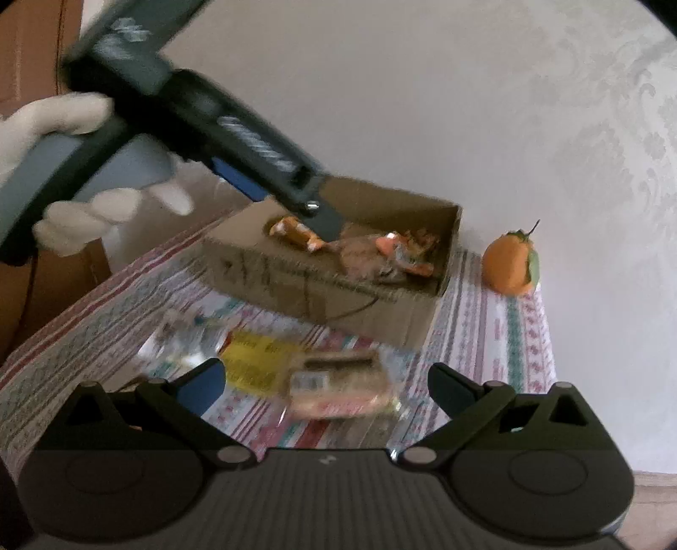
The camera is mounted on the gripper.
Which one is farther, camera-wise: the tablecloth at (508, 339) or the brown bar at (339, 381)?
The tablecloth.

Could you work out the distance between point (499, 192) and the yellow packet at (254, 360) in inches?
About 15.8 inches.

Camera-to-yellow packet at (254, 360) range in inches?
About 10.4 inches.

Tell me whether point (446, 161) is closer to the camera than the orange at (510, 265).
No.

Distance of point (415, 199) from the lens in inches?
About 17.7 inches.

how far is the tablecloth at (508, 339) from point (223, 159) in real life
I need it in inches.
About 13.3 inches.

Can you tell how far point (108, 171) is from the camera in inches?
About 4.8 inches.

Hey, which is nearer the camera, point (223, 159) or point (301, 504)?
Point (301, 504).

